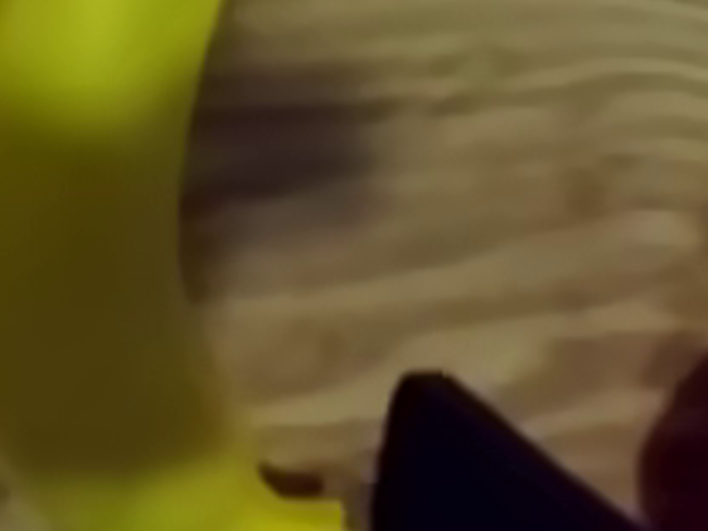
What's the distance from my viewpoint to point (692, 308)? 238 mm.
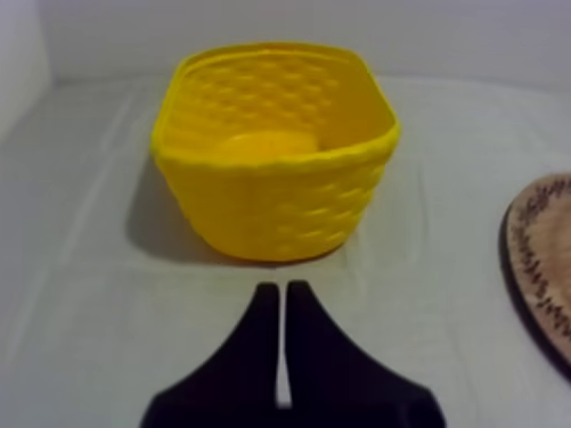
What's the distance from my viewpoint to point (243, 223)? 332 mm.
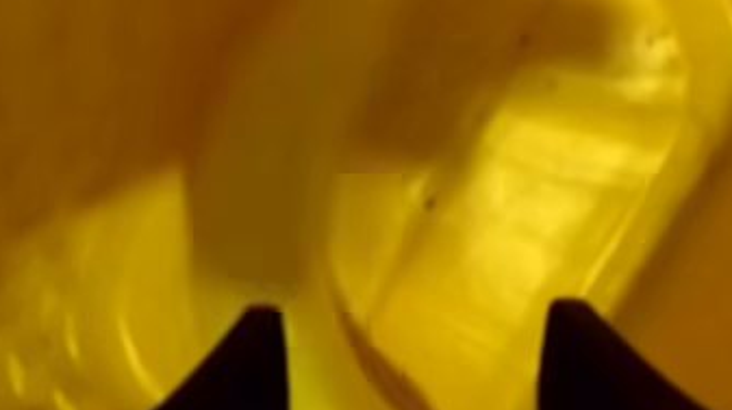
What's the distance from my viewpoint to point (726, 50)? 193 mm.
